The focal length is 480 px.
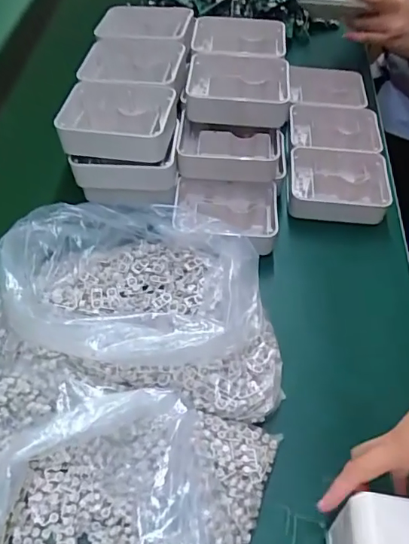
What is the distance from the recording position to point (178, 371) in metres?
0.463

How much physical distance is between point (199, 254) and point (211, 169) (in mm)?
111

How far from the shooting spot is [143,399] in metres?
0.391

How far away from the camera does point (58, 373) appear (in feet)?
1.457

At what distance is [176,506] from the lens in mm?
371

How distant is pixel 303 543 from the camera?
43.1cm

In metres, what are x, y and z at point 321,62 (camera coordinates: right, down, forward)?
(0.226, -0.405, 0.923)

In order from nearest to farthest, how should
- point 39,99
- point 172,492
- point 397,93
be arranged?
point 172,492 → point 397,93 → point 39,99

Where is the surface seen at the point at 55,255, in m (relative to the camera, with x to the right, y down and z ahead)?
(-0.160, -0.018, 0.515)

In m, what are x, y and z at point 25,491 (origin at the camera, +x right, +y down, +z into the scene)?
(-0.153, 0.188, 0.418)

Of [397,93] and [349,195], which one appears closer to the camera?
[349,195]

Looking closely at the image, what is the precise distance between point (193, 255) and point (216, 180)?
111 mm

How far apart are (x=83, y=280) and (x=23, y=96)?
1.246 meters

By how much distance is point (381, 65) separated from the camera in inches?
38.29

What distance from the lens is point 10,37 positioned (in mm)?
1337

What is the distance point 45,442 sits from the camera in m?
0.357

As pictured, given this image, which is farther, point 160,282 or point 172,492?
point 160,282

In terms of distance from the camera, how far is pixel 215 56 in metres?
0.603

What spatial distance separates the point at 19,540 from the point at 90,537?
5.8 centimetres

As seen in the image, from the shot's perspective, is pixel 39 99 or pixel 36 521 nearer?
pixel 36 521

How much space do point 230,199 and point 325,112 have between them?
209 millimetres

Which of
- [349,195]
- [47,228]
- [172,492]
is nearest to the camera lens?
[172,492]

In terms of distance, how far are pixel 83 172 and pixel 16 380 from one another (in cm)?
25.4
